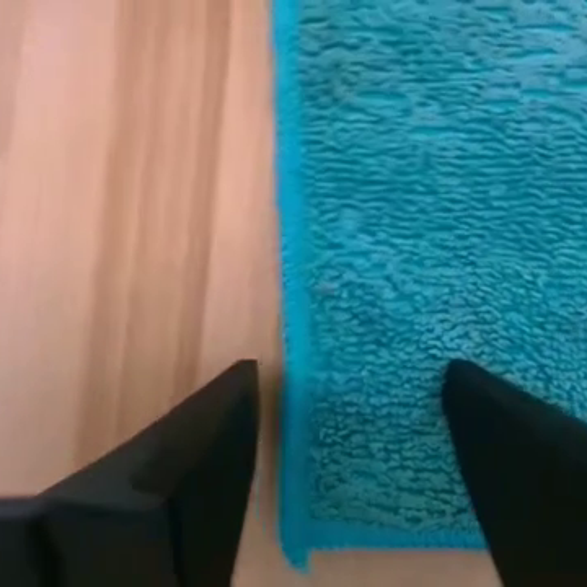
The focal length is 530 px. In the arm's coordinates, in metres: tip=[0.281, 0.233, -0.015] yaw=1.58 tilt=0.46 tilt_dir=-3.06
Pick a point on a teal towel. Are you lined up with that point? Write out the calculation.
Teal towel: at (560, 157)
Spot straight below the gripper: (367, 385)
Offset right in the image ≈ 0.040 m
Offset up in the image ≈ 0.048 m
Image right, in the arm's axes = (cos(yaw), sin(yaw)) = (cos(1.58), sin(1.58)) = (-0.009, 1.000)
Image up, in the arm's axes = (-sin(yaw), cos(yaw)) = (-1.000, -0.009)
Move = offset right * image right + offset up * image up = 0.040 * (-0.009, 1.000) + 0.048 * (-1.000, -0.009) = (-0.048, 0.040) m
New position = tip + move = (0.281, 0.233) + (-0.048, 0.040) = (0.233, 0.273) m
Length of the move = sqrt((-0.048)^2 + 0.040^2) = 0.062 m
Lined up (within 0.02 m)? 0.062 >= 0.02, so no
